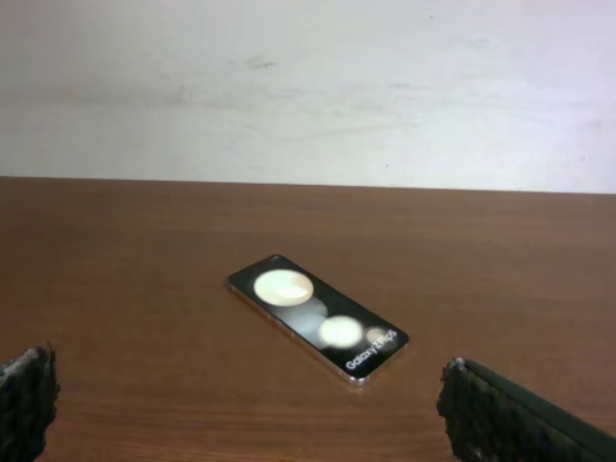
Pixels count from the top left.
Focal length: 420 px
- How far am I from the phone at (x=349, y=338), measured at the fingertips? Give it in cm. Just the number.
= 26.7
